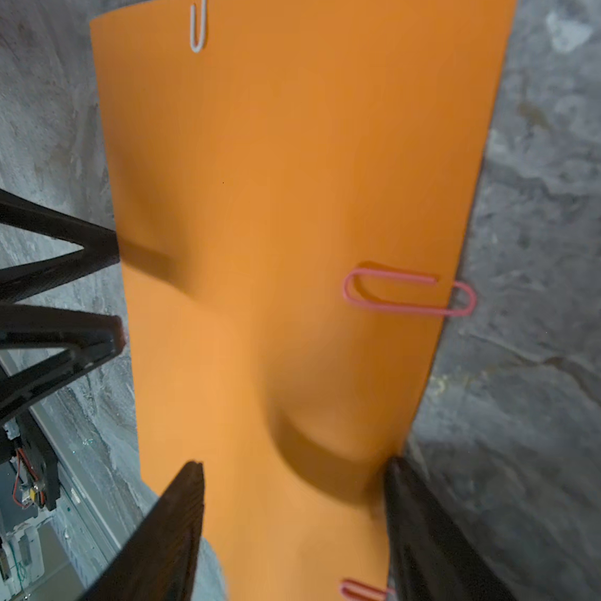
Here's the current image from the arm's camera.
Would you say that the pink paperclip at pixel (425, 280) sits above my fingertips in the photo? yes
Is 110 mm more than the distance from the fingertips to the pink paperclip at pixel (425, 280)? yes
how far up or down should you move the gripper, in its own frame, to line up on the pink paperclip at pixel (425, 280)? up: 5.2 cm
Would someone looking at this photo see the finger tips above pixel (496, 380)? no
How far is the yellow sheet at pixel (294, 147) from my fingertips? 8.3 cm
